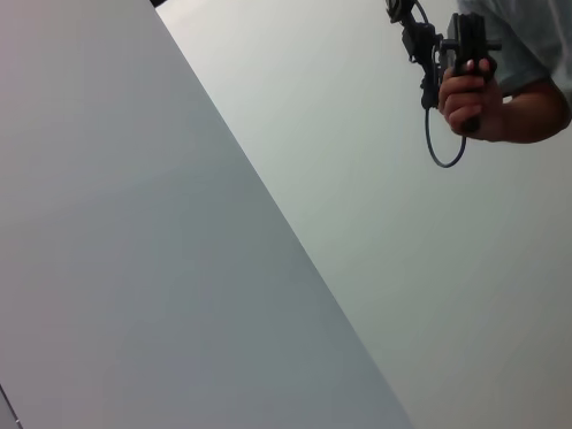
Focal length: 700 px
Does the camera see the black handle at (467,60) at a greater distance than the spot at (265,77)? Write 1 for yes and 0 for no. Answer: 0
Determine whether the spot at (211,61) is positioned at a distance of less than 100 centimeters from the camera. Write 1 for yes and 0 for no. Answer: 0
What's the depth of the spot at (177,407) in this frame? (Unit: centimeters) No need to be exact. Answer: 91 centimeters
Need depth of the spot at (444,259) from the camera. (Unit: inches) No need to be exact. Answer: 79 inches
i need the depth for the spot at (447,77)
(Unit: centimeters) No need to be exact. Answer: 109 centimeters
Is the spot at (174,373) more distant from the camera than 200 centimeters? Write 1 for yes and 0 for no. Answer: 0
